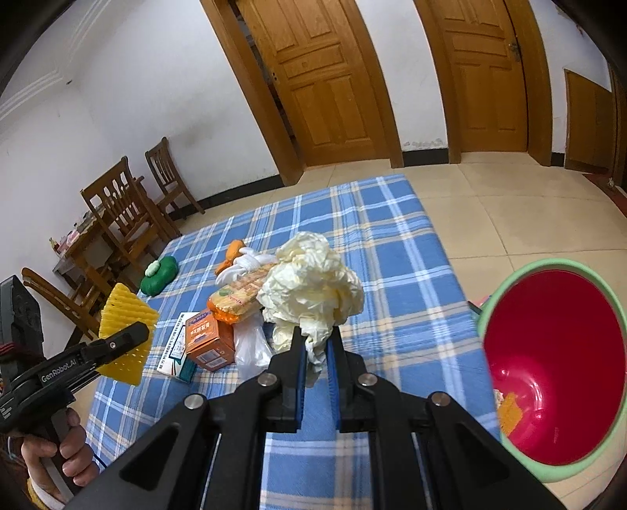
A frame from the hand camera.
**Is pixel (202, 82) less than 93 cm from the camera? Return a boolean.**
False

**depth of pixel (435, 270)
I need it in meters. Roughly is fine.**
Around 0.22 m.

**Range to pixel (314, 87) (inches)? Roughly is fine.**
59 in.

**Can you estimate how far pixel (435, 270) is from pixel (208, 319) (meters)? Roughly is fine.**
approx 0.24 m

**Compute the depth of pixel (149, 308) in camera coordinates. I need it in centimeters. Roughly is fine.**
It's 19 cm away.

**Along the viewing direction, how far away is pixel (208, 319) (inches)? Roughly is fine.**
9 in from the camera.

